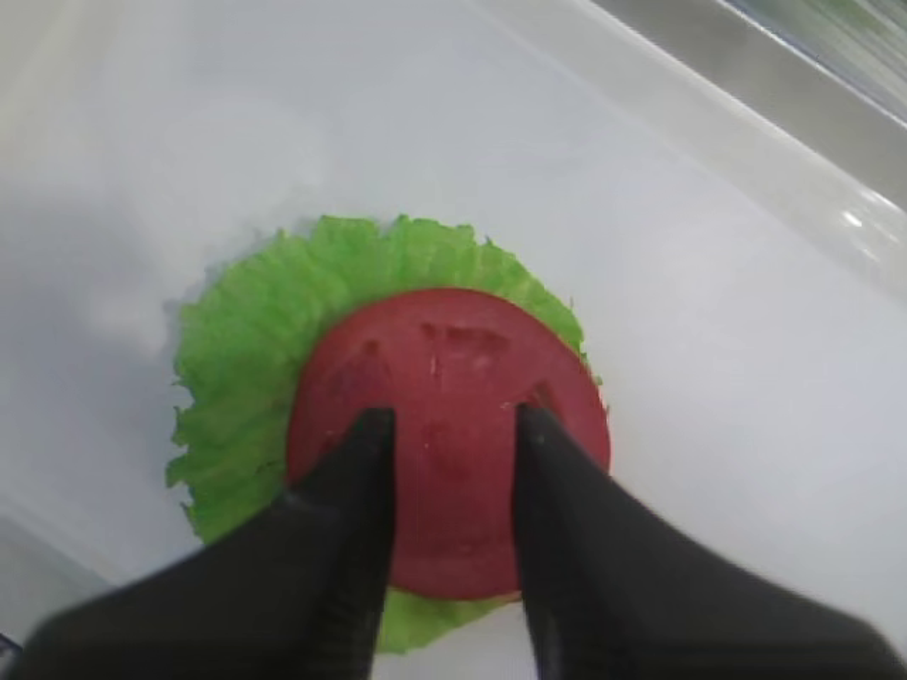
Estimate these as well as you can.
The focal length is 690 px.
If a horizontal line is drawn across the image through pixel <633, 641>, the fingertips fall above it.
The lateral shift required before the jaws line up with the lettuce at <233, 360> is 6.0cm to the left.
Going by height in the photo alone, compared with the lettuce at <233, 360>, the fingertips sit lower.
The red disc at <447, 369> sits 5.9cm from the gripper's fingertips.
